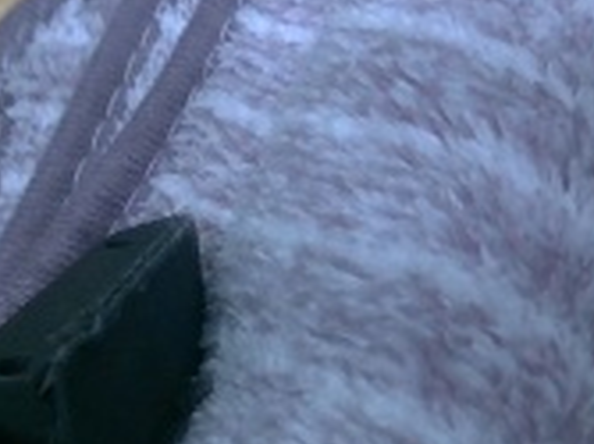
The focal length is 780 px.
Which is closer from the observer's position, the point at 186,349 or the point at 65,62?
the point at 186,349

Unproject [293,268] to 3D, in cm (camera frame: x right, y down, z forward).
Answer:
(0.0, 0.5, 8.2)

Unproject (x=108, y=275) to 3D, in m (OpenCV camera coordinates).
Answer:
(-0.018, 0.005, 0.079)

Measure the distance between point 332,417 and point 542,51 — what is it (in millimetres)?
43

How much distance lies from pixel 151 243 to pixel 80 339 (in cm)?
1.7

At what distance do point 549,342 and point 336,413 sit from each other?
0.021 meters

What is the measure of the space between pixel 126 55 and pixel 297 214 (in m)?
0.041

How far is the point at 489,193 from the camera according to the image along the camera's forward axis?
7.5 centimetres

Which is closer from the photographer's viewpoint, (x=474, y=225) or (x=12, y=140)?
(x=474, y=225)

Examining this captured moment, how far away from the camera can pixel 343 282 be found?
0.251 feet

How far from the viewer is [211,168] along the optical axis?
0.097 metres

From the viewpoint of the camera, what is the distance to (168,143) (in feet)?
0.328

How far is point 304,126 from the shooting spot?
8.7cm

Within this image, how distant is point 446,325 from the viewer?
7.2 cm

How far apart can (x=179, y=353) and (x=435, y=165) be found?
0.033 m

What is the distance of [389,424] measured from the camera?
7.0 cm

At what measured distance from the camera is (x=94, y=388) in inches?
2.74

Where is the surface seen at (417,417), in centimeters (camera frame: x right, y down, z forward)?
(1.1, 1.8, 6.9)

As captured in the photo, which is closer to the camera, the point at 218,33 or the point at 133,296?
the point at 133,296

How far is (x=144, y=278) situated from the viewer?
7.8cm
